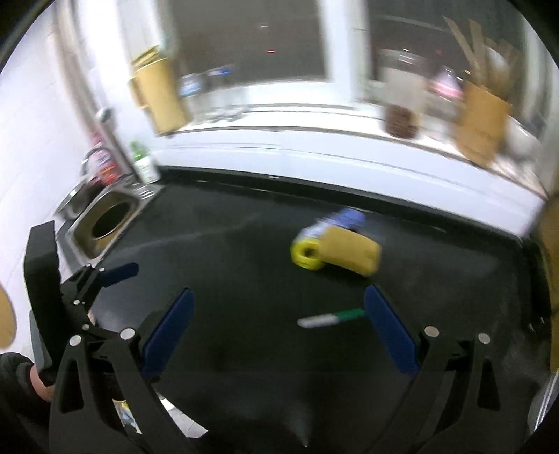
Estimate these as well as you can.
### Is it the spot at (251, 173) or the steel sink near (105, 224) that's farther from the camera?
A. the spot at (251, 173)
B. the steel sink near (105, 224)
B

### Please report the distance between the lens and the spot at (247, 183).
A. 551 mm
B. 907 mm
A

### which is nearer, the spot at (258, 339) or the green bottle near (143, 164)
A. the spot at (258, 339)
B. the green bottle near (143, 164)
A

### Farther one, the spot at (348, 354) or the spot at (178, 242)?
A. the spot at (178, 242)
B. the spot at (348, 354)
A

